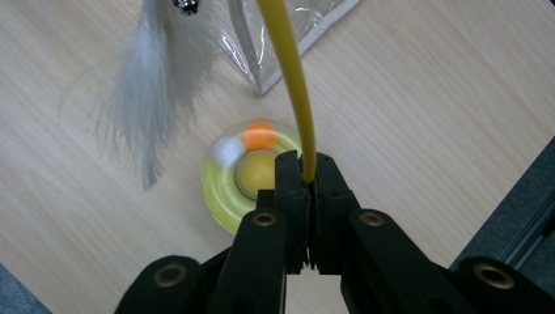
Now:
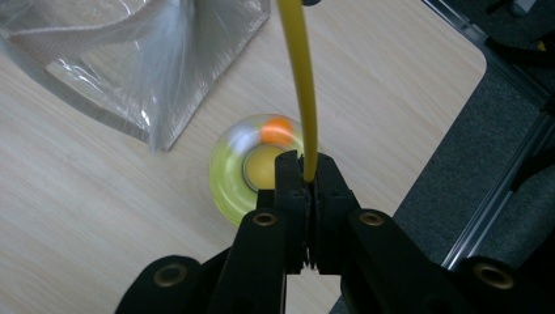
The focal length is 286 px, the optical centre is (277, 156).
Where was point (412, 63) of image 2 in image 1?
[527, 53]
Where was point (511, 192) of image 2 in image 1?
[541, 238]
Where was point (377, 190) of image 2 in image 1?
[478, 181]
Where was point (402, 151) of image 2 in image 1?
[507, 143]
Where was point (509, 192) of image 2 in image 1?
[540, 238]
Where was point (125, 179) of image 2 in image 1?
[209, 118]
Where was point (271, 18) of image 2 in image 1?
out of view
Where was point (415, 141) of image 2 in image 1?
[522, 136]
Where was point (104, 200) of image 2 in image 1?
[182, 137]
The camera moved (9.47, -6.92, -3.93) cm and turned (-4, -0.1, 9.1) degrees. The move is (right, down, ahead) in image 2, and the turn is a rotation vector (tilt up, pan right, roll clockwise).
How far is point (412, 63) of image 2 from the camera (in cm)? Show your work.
Same point in image 1: (527, 53)
Lens distortion: small
With the camera's turn undone = (527, 53) rotated by (4, 0.1, -9.1) degrees = (515, -10)
Shift in x = 515 - 412 = 103 px
Pixels from centre = 515 - 277 = 238 px
Depth = (focal length * move right - pixels from centre * move ahead) / shift = (286 * 9.47 - 238 * (-3.93)) / 103 = (2708.42 - (-935.34)) / 103 = 3643.76 / 103 = 35.4 cm
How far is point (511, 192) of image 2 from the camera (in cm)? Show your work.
Same point in image 1: (541, 238)
Lens distortion: small
With the camera's turn undone = (541, 238) rotated by (4, 0.1, -9.1) degrees = (547, 175)
Shift in x = 547 - 511 = 36 px
Pixels from centre = 547 - 277 = 270 px
Depth = (focal length * move right - pixels from centre * move ahead) / shift = (286 * 9.47 - 270 * (-3.93)) / 36 = (2708.42 - (-1061.1)) / 36 = 3769.52 / 36 = 104.7 cm
